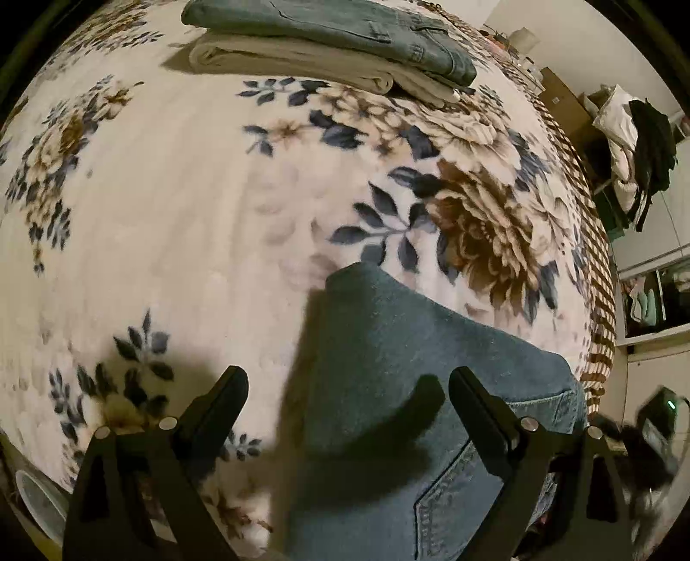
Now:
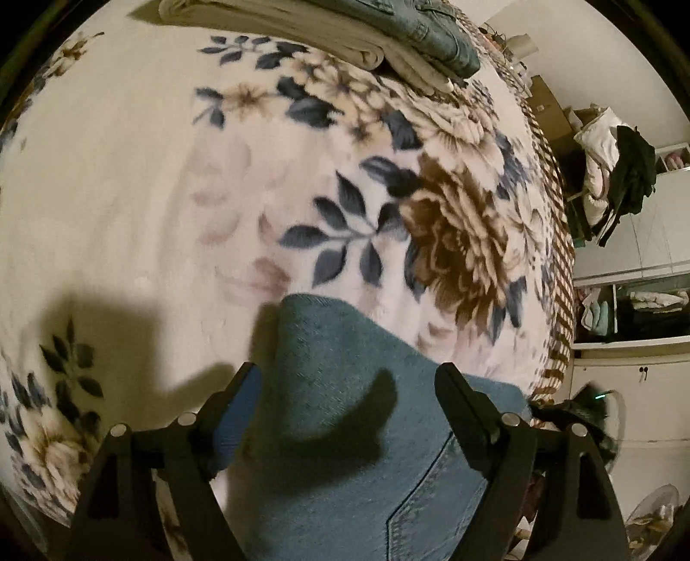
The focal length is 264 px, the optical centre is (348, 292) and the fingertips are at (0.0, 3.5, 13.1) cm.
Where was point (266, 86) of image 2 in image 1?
[300, 120]
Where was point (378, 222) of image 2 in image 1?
[409, 219]
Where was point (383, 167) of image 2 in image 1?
[408, 175]
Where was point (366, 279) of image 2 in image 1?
[405, 267]
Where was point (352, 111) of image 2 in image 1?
[374, 131]
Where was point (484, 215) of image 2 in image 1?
[505, 206]
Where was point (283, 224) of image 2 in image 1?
[330, 226]
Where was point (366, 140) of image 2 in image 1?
[390, 154]
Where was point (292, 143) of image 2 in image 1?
[329, 162]
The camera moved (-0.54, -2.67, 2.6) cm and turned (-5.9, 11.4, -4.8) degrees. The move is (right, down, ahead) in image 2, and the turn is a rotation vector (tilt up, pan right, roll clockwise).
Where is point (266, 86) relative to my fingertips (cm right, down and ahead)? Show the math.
In image 1: (300, 120)
Lens distortion: too large to triangulate
Depth ≈ 12.5 cm
Right of the camera ≈ -5.3 cm
Down from the camera ≈ -13.3 cm
From the fingertips = (right, down, depth) - fingertips = (-5.3, -13.3, 12.5) - (0.0, 3.5, 13.1) = (-5.3, -16.8, -0.6) cm
Is that point where the fingertips would close? no
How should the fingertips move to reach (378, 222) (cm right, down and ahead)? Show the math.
In image 1: (409, 219)
Lens distortion: small
Without the rotation = (409, 219) rotated by (5.9, -11.4, 4.8) degrees = (364, 195)
Shift in y = 195 - 222 = -27 px
Pixels from centre = 195 - 292 = -97 px
Depth = (focal length × move down - pixels from centre × move ahead) / shift = (264 × (-2.67) - (-97) × 2.6) / (-27) = (-704.88 - (-252.2)) / (-27) = -452.68 / (-27) = 16.8 cm
Right of the camera ≈ 2.0 cm
Down from the camera ≈ -4.6 cm
From the fingertips = (right, down, depth) - fingertips = (2.0, -4.6, 16.8) - (0.0, 3.5, 13.1) = (2.0, -8.1, 3.7) cm
Is that point where the fingertips would close? no
